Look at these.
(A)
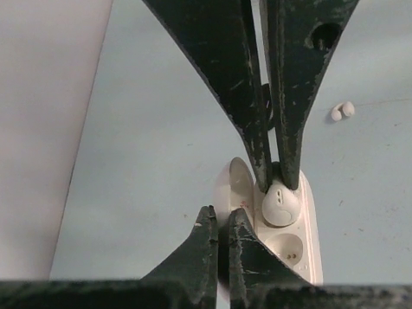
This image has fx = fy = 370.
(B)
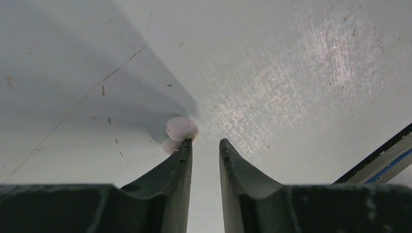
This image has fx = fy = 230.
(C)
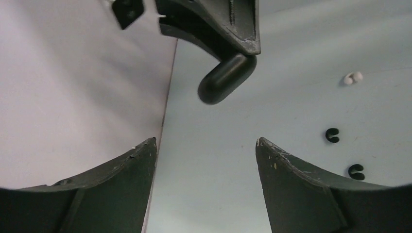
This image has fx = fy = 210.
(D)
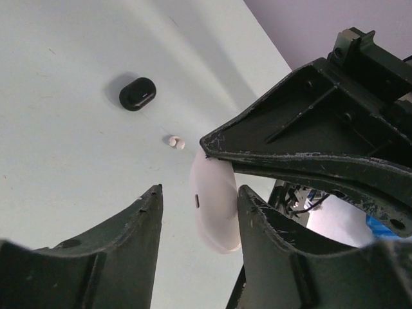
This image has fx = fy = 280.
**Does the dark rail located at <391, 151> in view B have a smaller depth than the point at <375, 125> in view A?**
Yes.

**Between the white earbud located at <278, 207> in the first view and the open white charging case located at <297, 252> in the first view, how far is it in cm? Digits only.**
2.0

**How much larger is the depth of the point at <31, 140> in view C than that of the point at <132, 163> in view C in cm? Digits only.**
25.6

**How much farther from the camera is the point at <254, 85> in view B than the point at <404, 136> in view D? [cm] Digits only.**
3.0

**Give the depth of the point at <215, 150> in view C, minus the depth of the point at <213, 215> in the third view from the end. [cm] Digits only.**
26.2

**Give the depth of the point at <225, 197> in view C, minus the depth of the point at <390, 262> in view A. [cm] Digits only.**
8.6

